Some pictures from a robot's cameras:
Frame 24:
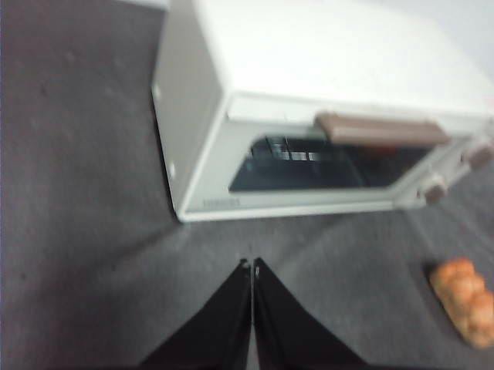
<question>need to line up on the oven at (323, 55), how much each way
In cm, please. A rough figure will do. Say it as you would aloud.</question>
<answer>right: six centimetres, up: seven centimetres</answer>
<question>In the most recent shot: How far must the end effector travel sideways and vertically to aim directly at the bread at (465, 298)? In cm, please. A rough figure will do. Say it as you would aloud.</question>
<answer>right: twenty-five centimetres, down: twenty centimetres</answer>
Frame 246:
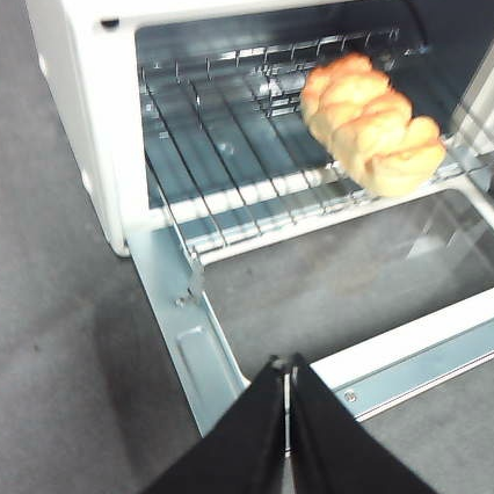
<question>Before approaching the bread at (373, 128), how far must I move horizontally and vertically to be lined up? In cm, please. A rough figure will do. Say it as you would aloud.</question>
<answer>right: five centimetres, up: two centimetres</answer>
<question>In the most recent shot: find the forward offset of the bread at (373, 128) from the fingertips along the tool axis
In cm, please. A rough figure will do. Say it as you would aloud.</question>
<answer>twenty-three centimetres</answer>
